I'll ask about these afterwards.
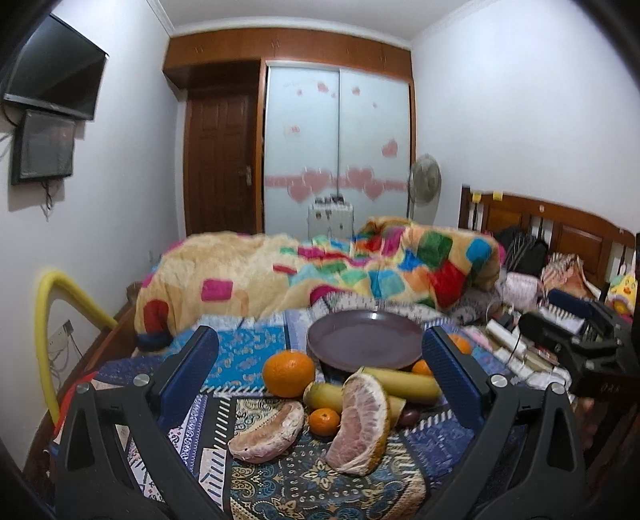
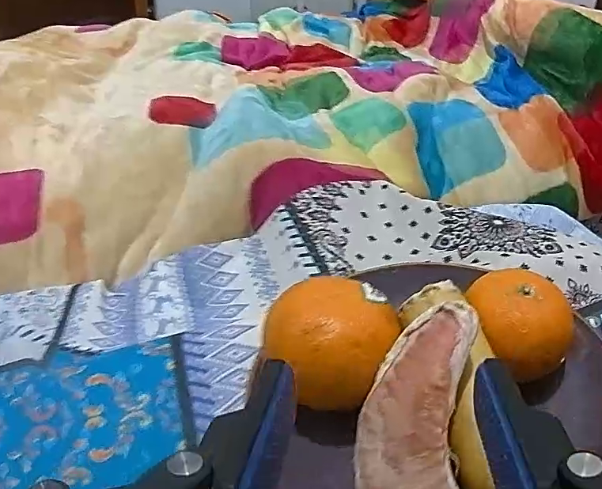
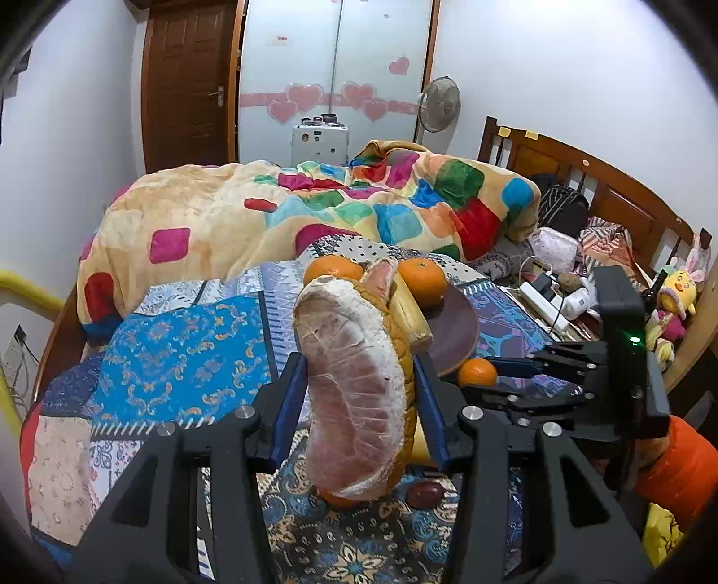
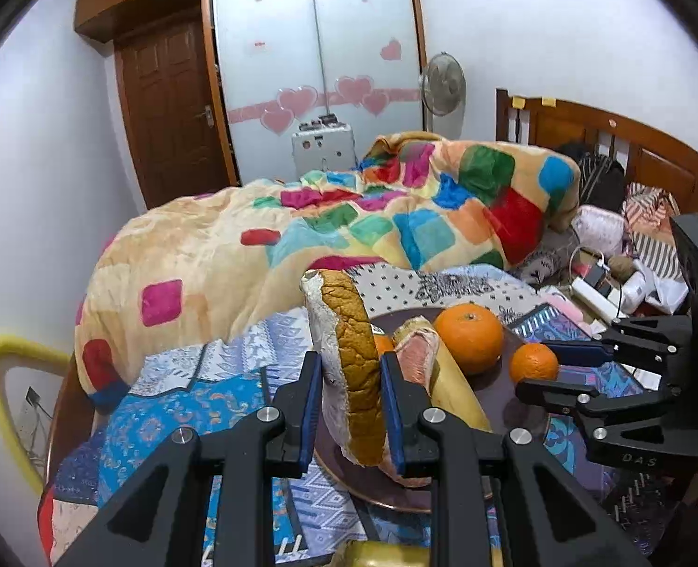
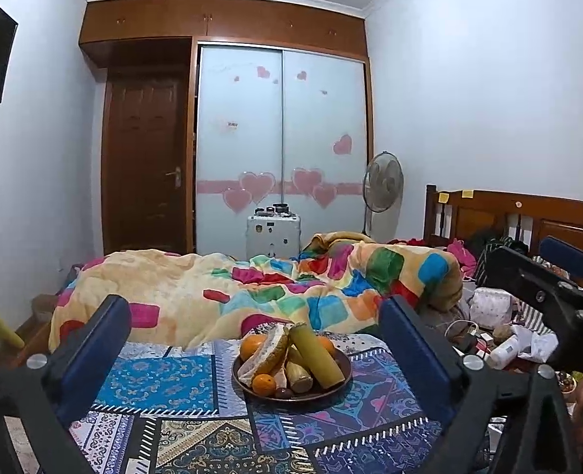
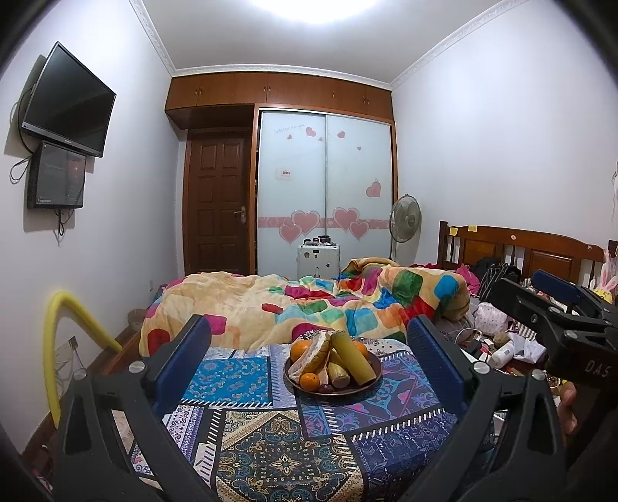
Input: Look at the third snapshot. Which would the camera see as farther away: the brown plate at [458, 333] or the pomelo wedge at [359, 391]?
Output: Between the pomelo wedge at [359, 391] and the brown plate at [458, 333], the one that lies farther from the camera is the brown plate.
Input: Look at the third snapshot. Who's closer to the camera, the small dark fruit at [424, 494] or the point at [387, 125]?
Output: Weighing the small dark fruit at [424, 494] against the point at [387, 125] for camera distance, the nearer is the small dark fruit at [424, 494].
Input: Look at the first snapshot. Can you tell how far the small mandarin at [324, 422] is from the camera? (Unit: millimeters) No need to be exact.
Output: The depth of the small mandarin at [324, 422] is 212 millimetres.
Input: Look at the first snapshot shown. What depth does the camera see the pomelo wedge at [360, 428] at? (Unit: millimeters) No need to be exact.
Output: From the lens, the pomelo wedge at [360, 428] is about 190 millimetres away.
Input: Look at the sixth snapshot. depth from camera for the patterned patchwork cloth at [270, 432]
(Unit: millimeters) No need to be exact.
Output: Seen from the camera, the patterned patchwork cloth at [270, 432] lies at a depth of 270 millimetres.
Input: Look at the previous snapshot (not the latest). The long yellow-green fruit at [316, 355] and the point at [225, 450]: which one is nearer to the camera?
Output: Of the long yellow-green fruit at [316, 355] and the point at [225, 450], the camera is closer to the point at [225, 450].
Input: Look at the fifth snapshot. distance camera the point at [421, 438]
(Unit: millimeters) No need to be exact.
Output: In camera coordinates, the point at [421, 438] has a depth of 301 millimetres.
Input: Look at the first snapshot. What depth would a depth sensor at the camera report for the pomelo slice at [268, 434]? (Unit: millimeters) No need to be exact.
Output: The depth at the pomelo slice at [268, 434] is 198 millimetres.
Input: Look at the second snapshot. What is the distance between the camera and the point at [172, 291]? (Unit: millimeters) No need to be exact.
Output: The camera sees the point at [172, 291] at a depth of 394 millimetres.
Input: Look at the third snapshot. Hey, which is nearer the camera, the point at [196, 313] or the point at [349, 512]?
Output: Between the point at [196, 313] and the point at [349, 512], the one closer to the camera is the point at [349, 512].
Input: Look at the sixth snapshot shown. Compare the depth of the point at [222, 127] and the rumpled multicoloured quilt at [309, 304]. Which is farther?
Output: Comparing the rumpled multicoloured quilt at [309, 304] and the point at [222, 127], the more distant object is the point at [222, 127].
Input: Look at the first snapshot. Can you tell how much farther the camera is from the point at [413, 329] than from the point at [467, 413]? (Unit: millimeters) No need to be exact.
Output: The difference in camera distance, the point at [413, 329] minus the point at [467, 413], is 334 millimetres.
